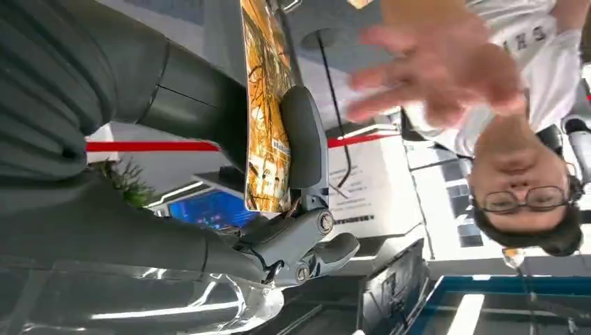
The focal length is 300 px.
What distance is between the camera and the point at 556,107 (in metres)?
0.701

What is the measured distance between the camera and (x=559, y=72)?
691mm

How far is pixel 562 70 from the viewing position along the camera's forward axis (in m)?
0.691

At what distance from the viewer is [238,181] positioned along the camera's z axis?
112.8cm

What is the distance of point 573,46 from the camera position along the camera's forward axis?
69.8 centimetres

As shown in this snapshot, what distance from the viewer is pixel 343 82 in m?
3.150
